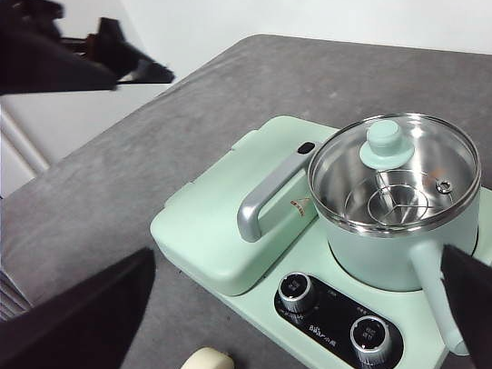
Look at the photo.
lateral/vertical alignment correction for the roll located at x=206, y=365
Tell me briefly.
Roughly 88 mm left and 252 mm down.
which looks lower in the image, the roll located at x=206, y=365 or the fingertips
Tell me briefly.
The roll located at x=206, y=365 is lower in the image.
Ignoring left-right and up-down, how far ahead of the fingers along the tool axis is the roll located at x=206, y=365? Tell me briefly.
The roll located at x=206, y=365: 192 mm.
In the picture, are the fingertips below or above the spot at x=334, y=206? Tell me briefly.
In the picture, the fingertips are below the spot at x=334, y=206.
